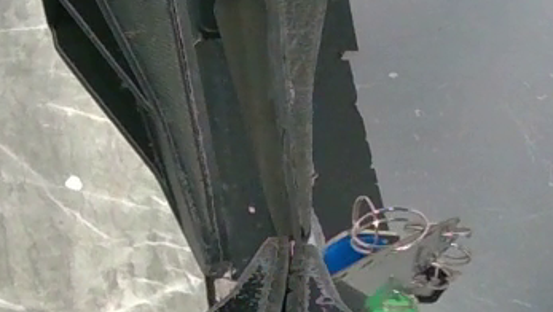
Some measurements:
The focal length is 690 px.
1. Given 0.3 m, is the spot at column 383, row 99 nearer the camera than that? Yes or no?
no
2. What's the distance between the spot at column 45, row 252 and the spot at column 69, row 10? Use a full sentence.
distance from the spot at column 45, row 252 to the spot at column 69, row 10 is roughly 0.279 m
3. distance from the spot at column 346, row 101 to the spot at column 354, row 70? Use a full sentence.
From the spot at column 346, row 101 to the spot at column 354, row 70 it is 0.026 m.
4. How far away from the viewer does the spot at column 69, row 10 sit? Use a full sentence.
The image puts the spot at column 69, row 10 at a depth of 0.164 m.
